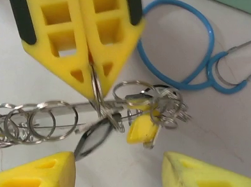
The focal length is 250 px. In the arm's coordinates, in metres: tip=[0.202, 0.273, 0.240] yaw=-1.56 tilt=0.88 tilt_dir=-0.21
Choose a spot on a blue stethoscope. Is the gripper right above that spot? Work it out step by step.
Blue stethoscope: at (185, 52)
Going straight down, the gripper lands at: (69, 172)
Error right in the picture ≈ 0.167 m
Error up in the picture ≈ 0.181 m
Picture right, in the arm's axes = (cos(yaw), sin(yaw)) = (cos(-1.56), sin(-1.56)) = (0.011, -1.000)
Picture up, in the arm's axes = (-sin(yaw), cos(yaw)) = (1.000, 0.011)
Move = error right · picture right + error up · picture up = 0.167 · (0.011, -1.000) + 0.181 · (1.000, 0.011) = (0.183, -0.165) m
Target = tip + move = (0.202, 0.273) + (0.183, -0.165) = (0.385, 0.108) m
Distance to move = √(0.183² + (-0.165)²) = 0.246 m
Lined up (within 0.02 m)? 0.246 ≥ 0.02, so no
